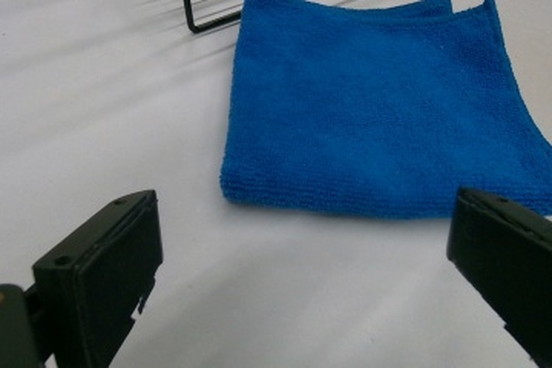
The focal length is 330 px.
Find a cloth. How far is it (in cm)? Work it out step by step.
Pixel: (390, 108)
Opposite edges: (230, 109), (526, 109)
Size in the image = 526 - 230 = 296 px
Actual size ~ 15.5 cm
Distance = focal length * actual size / size in the image = 330 * 15.5 / 296 = 17.3 cm
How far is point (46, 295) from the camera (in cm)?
6.1
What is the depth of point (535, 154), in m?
0.157
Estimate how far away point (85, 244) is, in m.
0.067
